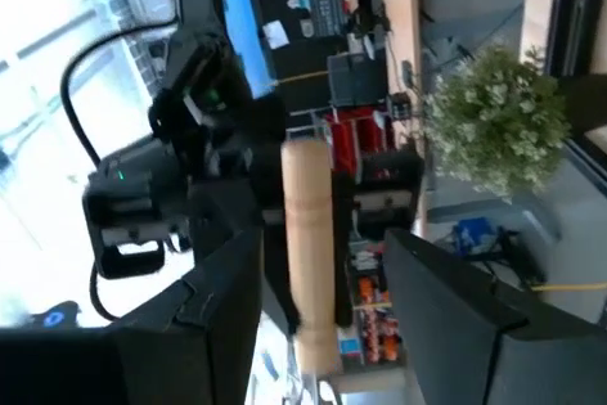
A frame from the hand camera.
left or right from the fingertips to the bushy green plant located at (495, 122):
right
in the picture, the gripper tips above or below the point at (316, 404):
above
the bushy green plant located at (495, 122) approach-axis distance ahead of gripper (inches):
14
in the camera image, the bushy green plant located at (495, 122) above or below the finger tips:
above
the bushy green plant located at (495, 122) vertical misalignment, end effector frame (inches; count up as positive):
-2
